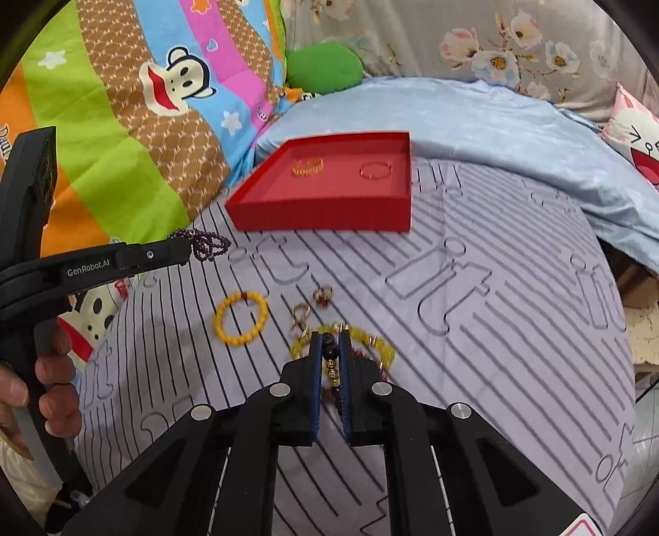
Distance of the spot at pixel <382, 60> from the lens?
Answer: It's roughly 82.7cm from the lens.
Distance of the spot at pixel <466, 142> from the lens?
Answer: It's roughly 37.1cm from the lens.
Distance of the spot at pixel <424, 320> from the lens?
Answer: It's roughly 20.9cm from the lens.
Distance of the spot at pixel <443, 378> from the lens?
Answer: It's roughly 17.3cm from the lens.
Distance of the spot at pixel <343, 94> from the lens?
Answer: It's roughly 77.9cm from the lens.
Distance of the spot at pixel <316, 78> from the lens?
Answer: It's roughly 79.7cm from the lens.
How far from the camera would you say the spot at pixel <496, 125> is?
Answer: I'd say 42.9cm.
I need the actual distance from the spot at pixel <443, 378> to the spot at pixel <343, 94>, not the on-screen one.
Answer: Approximately 97.4cm.
